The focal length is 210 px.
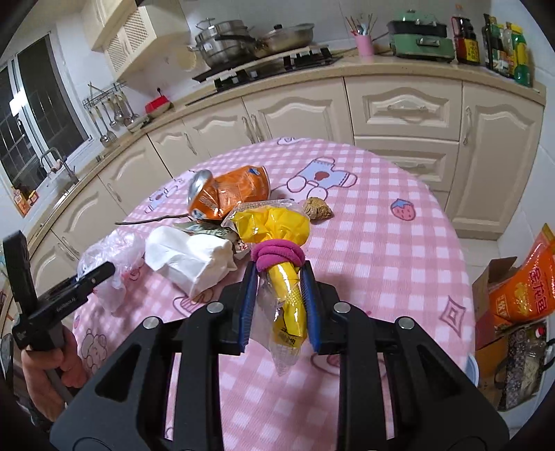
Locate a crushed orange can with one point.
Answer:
(229,194)

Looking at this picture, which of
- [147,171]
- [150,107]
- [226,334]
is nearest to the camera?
[226,334]

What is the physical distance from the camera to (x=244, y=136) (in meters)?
0.885

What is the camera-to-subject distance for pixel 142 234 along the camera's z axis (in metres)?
0.312

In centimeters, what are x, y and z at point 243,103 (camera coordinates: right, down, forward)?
(-14.2, -44.2, 77.0)

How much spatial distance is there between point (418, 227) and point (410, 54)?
72.7 cm

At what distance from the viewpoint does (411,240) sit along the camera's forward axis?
0.165 m

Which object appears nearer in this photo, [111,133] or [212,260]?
[212,260]

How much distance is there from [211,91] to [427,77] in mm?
1052

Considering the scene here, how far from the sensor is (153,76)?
1403 mm

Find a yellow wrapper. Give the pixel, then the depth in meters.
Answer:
(277, 224), 0.121 meters

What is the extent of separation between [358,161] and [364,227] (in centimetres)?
11.9

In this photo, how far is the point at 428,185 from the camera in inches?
27.10

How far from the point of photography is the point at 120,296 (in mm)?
202

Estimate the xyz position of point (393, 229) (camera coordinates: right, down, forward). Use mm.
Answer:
(108, 14, 181)

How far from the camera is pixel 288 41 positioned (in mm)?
680

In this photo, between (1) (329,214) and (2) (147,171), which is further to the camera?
(2) (147,171)

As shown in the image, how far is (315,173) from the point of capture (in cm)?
28.4

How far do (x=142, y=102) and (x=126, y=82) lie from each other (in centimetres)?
28.5
